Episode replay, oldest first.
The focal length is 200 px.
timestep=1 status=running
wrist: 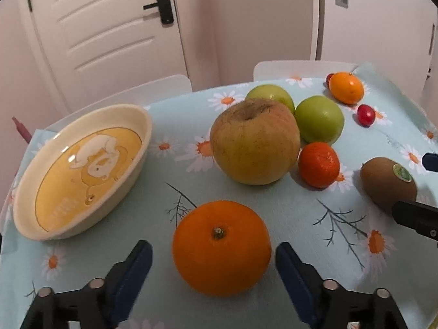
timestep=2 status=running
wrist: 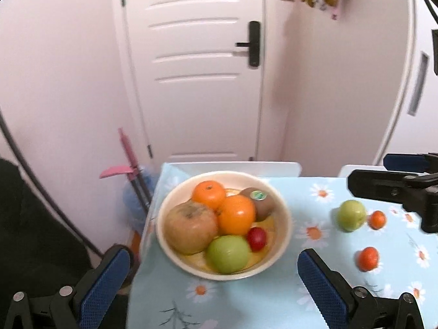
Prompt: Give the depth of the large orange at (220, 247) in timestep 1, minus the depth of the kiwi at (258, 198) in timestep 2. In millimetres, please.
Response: -205

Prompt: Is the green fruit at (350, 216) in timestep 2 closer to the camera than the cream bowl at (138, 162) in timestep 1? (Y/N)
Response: N

